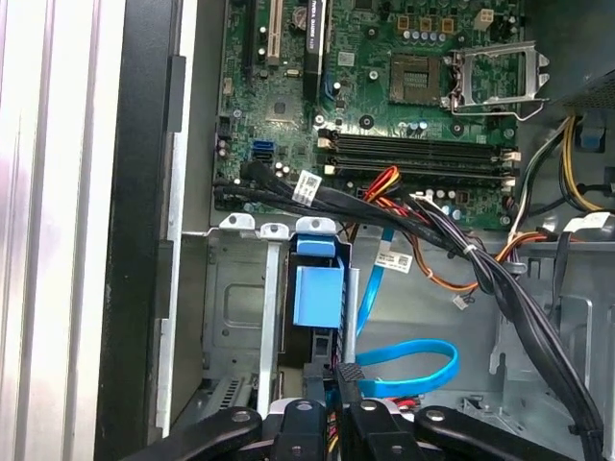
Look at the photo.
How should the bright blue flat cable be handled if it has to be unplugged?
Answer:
Hold it by its connector and pull gently straight out, rather than tugging or sharply bending the cable.
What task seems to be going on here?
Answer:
A robot seems to be working on the inside of an open desktop computer, perhaps assembling or repairing it.
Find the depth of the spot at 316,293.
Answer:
Roughly 16.6 cm.
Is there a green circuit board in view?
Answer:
Yes, there is.
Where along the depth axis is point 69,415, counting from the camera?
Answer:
Close to 31.7 cm.
